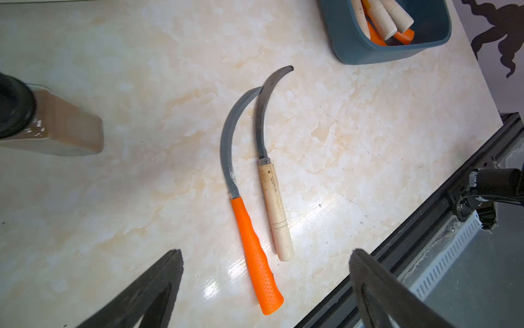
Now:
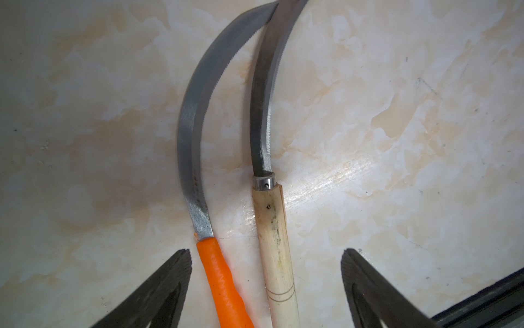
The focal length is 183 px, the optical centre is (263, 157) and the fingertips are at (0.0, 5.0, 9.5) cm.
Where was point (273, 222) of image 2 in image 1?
[272, 180]
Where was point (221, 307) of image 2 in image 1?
[245, 242]
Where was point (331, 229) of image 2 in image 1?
[302, 192]
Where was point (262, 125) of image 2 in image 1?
[261, 135]
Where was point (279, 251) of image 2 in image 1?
[276, 196]
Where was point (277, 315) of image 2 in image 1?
[278, 237]
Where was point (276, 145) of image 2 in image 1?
[268, 146]
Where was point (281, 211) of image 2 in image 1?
[275, 177]
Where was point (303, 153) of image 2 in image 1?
[281, 150]
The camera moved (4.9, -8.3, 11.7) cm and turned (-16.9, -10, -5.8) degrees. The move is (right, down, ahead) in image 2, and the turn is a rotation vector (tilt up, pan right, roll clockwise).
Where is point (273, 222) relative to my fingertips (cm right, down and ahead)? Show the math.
In image 1: (272, 180)
Lens distortion: small
With the camera's turn undone = (272, 180) rotated by (16.9, 10, 5.8) degrees = (305, 128)
Disparity in y = 128 - 222 = -94 px
Pixels from centre = 128 - 157 = -29 px
Depth = (focal length * move down - pixels from centre * move ahead) / disparity = (183 * (-8.3) - (-29) * 11.7) / (-94) = (-1518.9 - (-339.3)) / (-94) = -1179.6 / (-94) = 12.5 cm
Right of the camera ≈ 0.7 cm
Down from the camera ≈ 4.2 cm
From the fingertips = (right, down, depth) - fingertips = (0.7, 4.2, 12.5) - (0.0, 5.0, 9.5) = (0.7, -0.8, 3.0) cm
Between the fingers? no
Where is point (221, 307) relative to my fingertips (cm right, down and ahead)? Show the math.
In image 1: (245, 242)
Lens distortion: small
With the camera's turn undone = (245, 242) rotated by (16.9, 10, 5.8) degrees = (272, 182)
Disparity in y = 182 - 307 = -125 px
Pixels from centre = 182 - 157 = 25 px
Depth = (focal length * move down - pixels from centre * move ahead) / disparity = (183 * (-8.3) - 25 * 11.7) / (-125) = (-1518.9 - 292.5) / (-125) = -1811.4 / (-125) = 14.5 cm
Right of the camera ≈ -3.4 cm
Down from the camera ≈ 11.1 cm
From the fingertips = (right, down, depth) - fingertips = (-3.4, 11.1, 14.5) - (0.0, 5.0, 9.5) = (-3.4, 6.1, 5.0) cm
Between the fingers? no
